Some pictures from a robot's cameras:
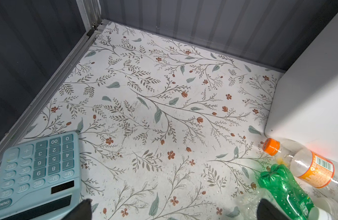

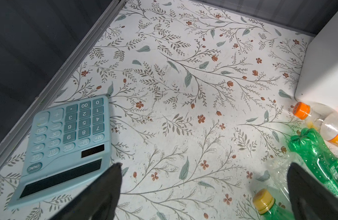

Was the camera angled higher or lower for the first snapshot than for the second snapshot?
higher
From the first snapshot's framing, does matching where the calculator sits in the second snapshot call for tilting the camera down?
yes
